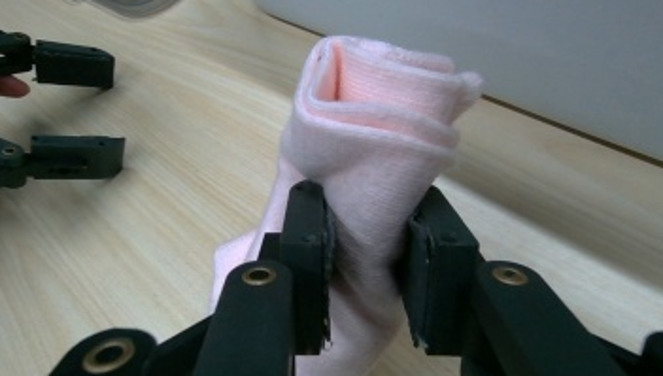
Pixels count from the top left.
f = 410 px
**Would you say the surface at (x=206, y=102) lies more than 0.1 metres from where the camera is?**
Yes.

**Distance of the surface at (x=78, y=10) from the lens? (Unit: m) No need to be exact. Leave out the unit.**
0.32

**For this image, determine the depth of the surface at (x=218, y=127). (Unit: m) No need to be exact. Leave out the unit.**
0.22

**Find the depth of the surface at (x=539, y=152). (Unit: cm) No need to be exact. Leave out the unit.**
16

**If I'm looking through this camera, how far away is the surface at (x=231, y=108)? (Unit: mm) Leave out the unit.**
219

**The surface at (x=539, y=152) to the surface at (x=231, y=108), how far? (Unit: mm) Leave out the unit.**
150

